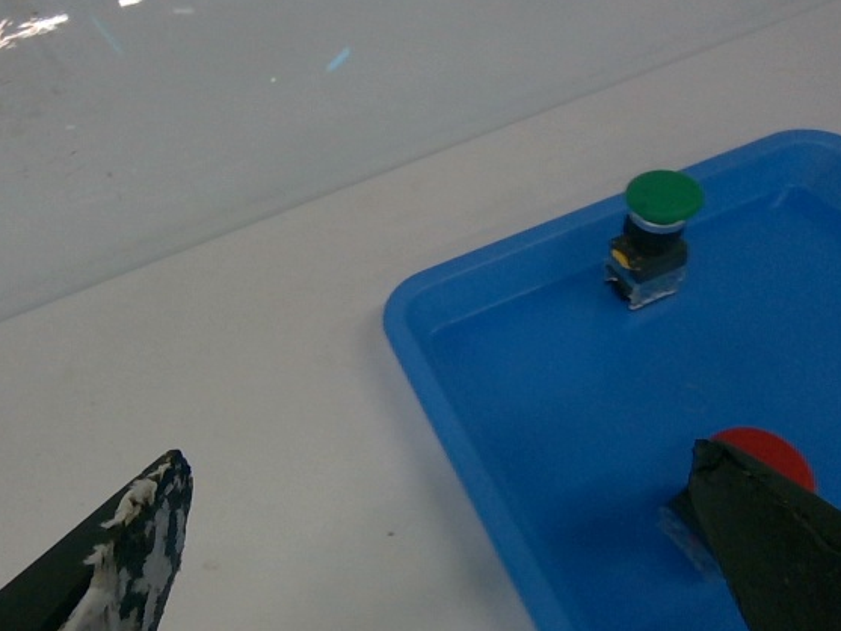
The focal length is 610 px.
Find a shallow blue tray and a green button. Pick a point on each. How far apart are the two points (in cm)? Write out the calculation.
Shallow blue tray: at (568, 400), depth ≈ 33.4 cm
Green button: at (662, 196), depth ≈ 31.4 cm
Gap across the image ≈ 11.6 cm
Depth gap = 33.4 - 31.4 = 2.0 cm
Straight-line distance = sqrt(gap across the image^2 + depth gap^2) = sqrt(11.6^2 + 2.0^2) = 11.8 cm
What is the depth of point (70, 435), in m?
0.373
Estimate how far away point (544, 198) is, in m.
0.442
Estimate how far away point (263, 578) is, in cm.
30.1
